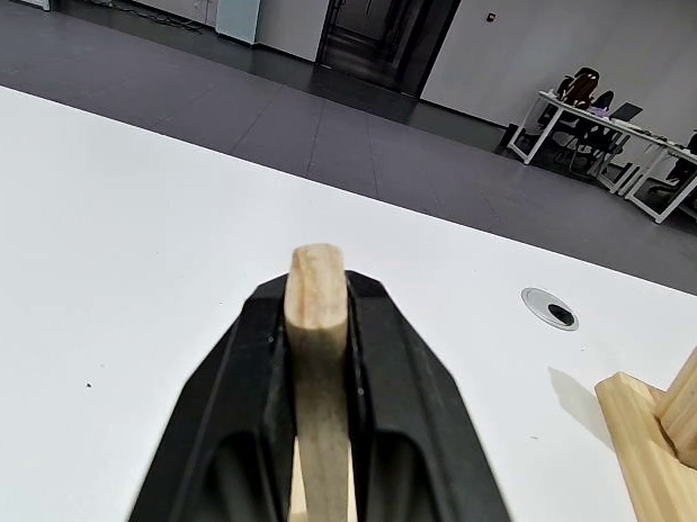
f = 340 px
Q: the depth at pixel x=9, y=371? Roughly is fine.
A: 17 centimetres
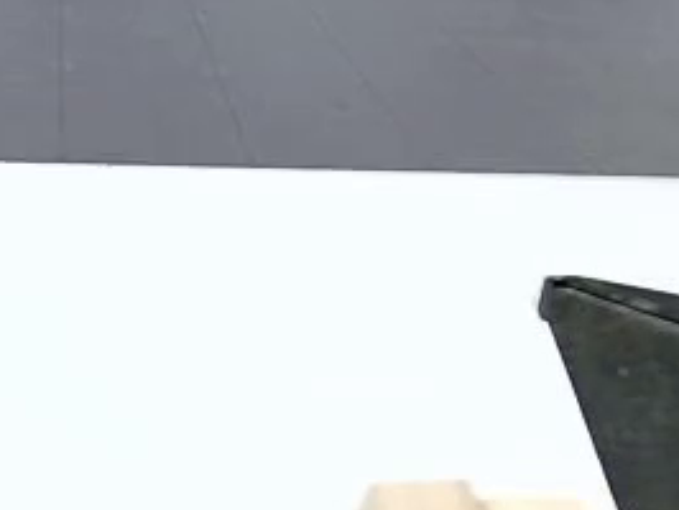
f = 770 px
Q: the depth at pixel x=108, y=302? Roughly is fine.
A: 36 centimetres
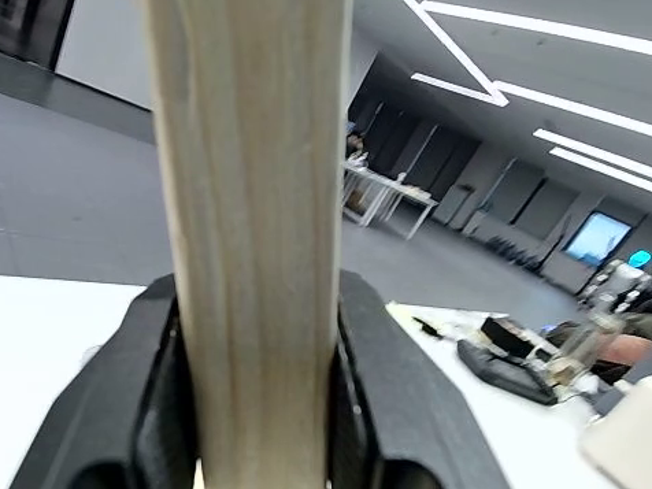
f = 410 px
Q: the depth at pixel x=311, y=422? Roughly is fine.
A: 7 centimetres
